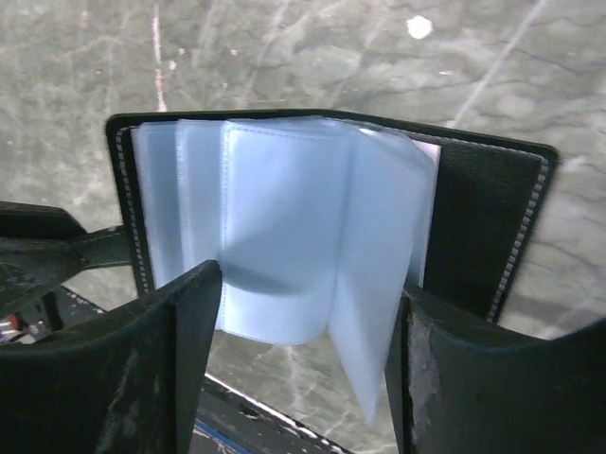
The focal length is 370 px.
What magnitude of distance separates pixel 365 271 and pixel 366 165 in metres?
0.037

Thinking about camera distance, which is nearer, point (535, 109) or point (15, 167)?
point (535, 109)

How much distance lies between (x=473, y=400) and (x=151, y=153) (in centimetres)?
11.2

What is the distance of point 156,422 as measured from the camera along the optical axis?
8.7 centimetres

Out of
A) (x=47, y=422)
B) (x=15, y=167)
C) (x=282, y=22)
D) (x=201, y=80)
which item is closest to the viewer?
(x=47, y=422)

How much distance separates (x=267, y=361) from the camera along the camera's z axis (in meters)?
0.224

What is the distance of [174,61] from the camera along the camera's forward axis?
0.170m

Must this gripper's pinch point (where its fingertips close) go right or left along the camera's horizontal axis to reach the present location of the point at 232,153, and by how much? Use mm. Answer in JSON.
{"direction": "left", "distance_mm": 23}

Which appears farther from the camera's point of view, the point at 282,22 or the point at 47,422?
the point at 282,22

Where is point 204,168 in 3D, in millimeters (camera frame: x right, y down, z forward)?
(-36, -19, 126)

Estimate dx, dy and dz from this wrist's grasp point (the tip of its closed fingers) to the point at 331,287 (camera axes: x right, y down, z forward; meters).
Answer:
(0.012, 0.009, 0.006)

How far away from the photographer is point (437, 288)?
0.494 feet

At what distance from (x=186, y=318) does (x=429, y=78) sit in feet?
0.360

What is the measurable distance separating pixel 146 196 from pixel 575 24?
0.464 feet

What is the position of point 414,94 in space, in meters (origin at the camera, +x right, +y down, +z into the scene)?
(0.036, -0.045, 0.129)

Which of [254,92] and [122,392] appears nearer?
[122,392]

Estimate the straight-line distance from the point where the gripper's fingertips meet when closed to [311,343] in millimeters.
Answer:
70

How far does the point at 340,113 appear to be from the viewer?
144mm

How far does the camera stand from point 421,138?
0.130 meters

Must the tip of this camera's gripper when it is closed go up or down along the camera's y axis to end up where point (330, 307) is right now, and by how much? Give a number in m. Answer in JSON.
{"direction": "down", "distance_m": 0.020}

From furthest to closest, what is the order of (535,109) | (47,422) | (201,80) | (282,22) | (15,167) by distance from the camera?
(15,167), (201,80), (282,22), (535,109), (47,422)

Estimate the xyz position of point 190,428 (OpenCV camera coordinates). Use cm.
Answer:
(-3.7, 6.3, 11.3)

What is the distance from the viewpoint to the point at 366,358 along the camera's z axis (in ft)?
0.450

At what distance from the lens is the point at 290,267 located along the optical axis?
14.8 cm

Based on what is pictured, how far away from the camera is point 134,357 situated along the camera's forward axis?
0.255 ft

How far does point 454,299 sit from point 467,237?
2.8cm
